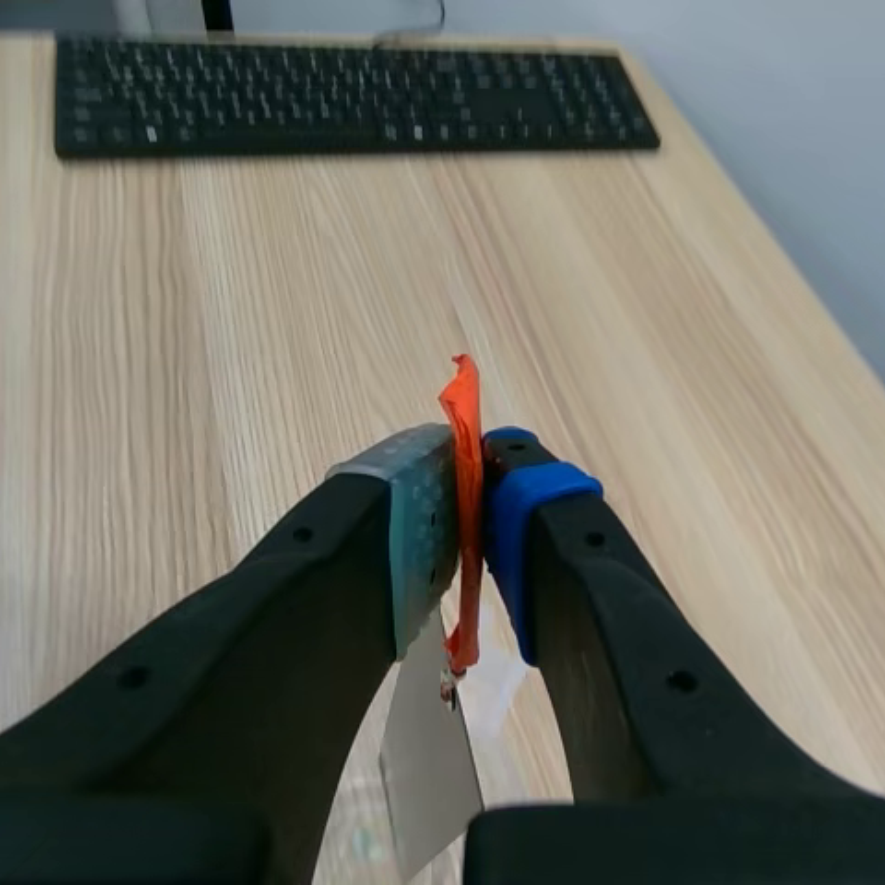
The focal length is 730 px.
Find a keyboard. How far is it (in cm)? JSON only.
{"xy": [347, 96], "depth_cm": 50.5}
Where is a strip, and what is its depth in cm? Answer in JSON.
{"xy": [467, 498], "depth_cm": 12.3}
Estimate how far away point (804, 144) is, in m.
0.640
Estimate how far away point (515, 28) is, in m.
0.660
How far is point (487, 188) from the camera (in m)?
0.496
